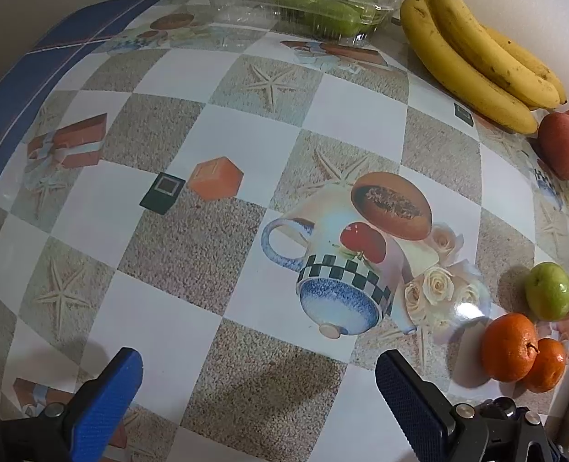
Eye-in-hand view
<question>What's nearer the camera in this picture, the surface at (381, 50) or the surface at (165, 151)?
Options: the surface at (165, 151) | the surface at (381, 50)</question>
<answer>the surface at (165, 151)</answer>
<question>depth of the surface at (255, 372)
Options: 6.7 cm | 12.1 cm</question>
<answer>12.1 cm</answer>
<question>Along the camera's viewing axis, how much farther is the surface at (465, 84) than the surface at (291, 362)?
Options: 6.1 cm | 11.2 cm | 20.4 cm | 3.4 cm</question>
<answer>6.1 cm</answer>
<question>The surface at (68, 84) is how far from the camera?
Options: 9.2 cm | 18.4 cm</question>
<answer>18.4 cm</answer>
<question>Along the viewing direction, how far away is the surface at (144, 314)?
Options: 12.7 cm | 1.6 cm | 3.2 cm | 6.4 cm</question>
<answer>12.7 cm</answer>
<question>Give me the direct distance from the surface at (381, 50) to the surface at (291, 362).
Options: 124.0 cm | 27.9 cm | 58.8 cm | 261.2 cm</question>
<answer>27.9 cm</answer>
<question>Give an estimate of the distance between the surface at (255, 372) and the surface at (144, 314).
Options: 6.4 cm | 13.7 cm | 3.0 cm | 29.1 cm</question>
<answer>6.4 cm</answer>
